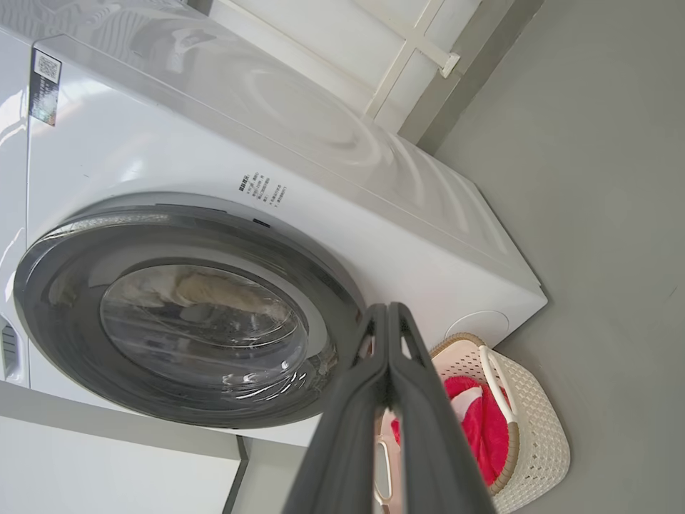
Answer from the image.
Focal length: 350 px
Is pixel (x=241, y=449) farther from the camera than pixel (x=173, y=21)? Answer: yep
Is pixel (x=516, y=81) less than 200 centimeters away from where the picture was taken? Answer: yep
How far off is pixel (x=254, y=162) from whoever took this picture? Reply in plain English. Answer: The depth is 39.3 centimeters.
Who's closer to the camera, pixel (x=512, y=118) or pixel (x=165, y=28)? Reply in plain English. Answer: It looks like pixel (x=165, y=28) is nearer.
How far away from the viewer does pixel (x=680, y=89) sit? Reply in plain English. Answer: Its depth is about 45.8 centimeters.
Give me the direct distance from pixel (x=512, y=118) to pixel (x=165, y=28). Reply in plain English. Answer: Around 74.8 centimeters.
